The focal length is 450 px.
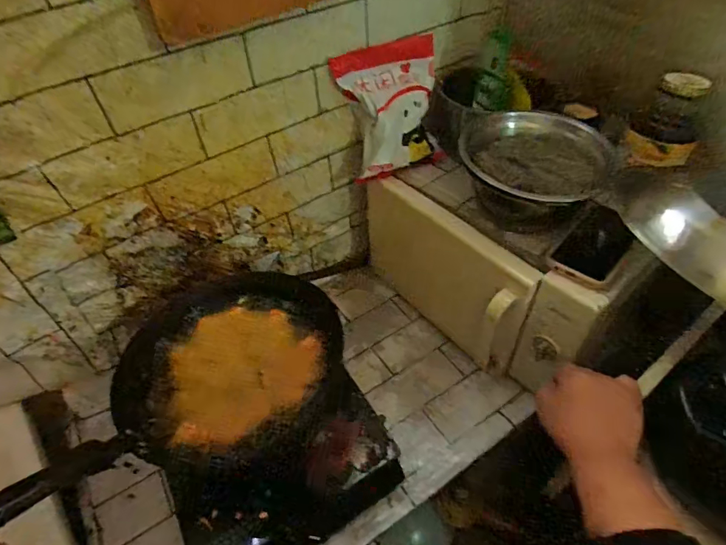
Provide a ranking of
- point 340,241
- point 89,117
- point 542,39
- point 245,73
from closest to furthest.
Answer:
point 89,117, point 245,73, point 542,39, point 340,241

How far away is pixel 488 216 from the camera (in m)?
0.657

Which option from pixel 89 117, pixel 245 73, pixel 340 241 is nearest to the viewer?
pixel 89 117

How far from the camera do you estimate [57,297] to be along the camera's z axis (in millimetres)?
647

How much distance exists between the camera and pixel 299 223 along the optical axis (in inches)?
32.97

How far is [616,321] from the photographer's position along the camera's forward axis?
0.561 m

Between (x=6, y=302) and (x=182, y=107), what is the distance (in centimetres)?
35.6

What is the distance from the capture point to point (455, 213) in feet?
2.282

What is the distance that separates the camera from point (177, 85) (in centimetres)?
58.3

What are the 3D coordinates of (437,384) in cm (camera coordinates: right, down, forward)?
(12.8, 19.2, 76.5)

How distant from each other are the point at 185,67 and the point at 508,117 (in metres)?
0.449

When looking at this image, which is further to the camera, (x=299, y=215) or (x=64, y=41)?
(x=299, y=215)

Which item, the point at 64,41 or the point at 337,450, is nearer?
the point at 64,41

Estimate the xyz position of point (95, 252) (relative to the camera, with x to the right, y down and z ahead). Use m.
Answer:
(-0.387, -0.029, 0.645)

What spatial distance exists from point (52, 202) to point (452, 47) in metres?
0.667

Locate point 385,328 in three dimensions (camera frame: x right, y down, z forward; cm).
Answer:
(4.4, 10.8, 85.9)

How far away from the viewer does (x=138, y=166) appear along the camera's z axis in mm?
611

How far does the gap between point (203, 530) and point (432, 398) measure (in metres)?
0.384

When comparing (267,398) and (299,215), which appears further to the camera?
(299,215)

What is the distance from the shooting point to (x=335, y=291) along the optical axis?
93.4cm

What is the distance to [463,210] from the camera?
692 millimetres

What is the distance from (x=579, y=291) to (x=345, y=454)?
0.389 metres

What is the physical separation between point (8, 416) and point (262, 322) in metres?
0.434
